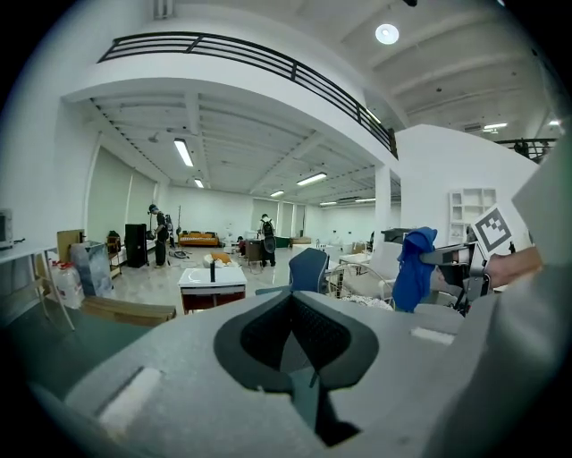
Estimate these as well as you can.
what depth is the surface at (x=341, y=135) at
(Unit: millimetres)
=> 1683mm
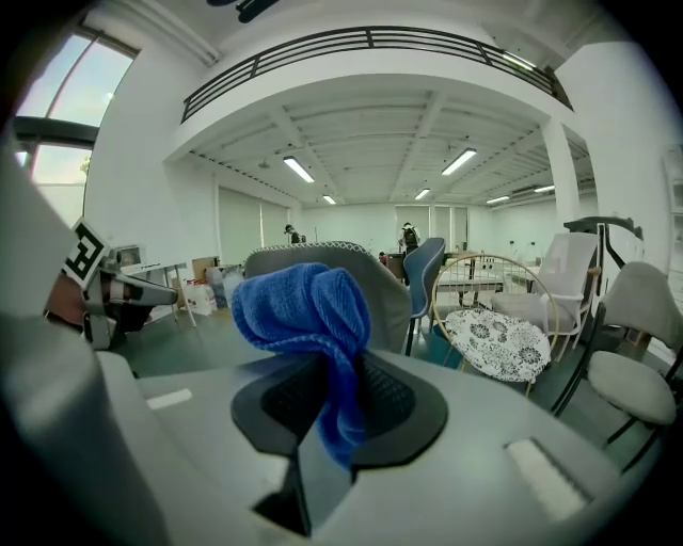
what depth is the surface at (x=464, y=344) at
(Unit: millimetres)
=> 409mm
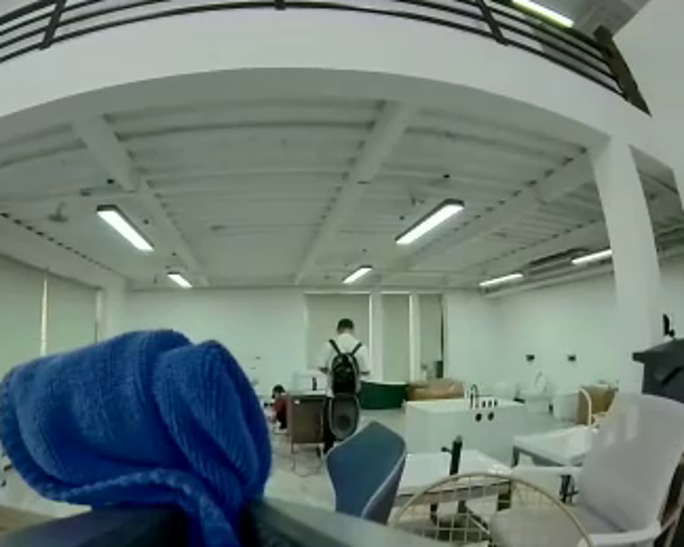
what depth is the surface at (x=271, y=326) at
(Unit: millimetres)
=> 5496mm
